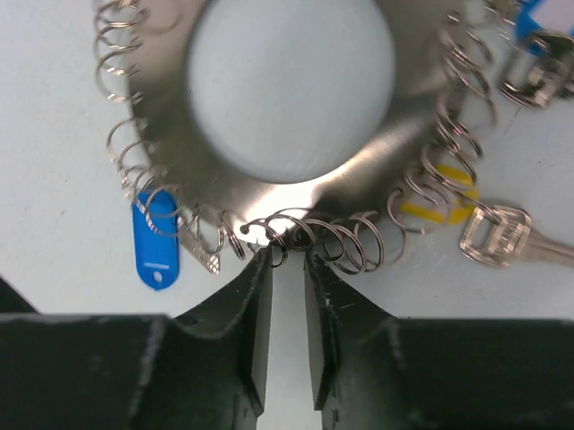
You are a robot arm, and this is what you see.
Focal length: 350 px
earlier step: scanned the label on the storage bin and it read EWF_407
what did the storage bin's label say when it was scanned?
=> the bin's label read EWF_407.
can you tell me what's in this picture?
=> a black two-fingered gripper is over a pale surface with a springy wire coil curving around a shiny metal piece with a round opening, plus some keys and blue and yellow bits.
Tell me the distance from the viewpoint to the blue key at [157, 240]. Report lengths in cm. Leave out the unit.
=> 16.9
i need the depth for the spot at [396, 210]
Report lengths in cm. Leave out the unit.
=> 14.7
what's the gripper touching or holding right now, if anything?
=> looks like the springy wire coil
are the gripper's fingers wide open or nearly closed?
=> nearly closed
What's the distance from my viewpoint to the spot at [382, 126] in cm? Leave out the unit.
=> 14.7
